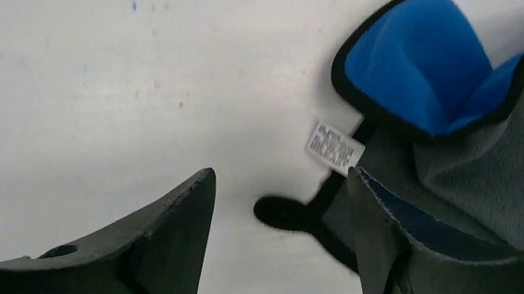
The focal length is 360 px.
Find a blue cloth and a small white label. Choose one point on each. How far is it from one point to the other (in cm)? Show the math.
Blue cloth: pixel (420, 63), depth ≈ 20.0 cm
Small white label: pixel (340, 153), depth ≈ 22.3 cm
Difference in the image plane ≈ 6.7 cm
Depth difference = 22.3 - 20.0 = 2.3 cm
Straight-line distance = √(difference in the image plane² + depth difference²) = √(6.7² + 2.3²) = 7.1 cm
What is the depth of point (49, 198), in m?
0.20
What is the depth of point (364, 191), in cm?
11.6
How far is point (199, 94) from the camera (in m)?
0.21
